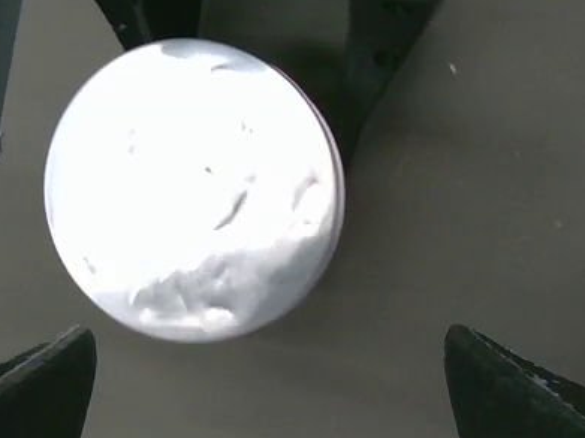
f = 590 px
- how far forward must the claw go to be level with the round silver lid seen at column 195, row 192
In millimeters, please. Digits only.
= 38
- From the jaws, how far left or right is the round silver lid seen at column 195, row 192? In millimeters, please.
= left 20
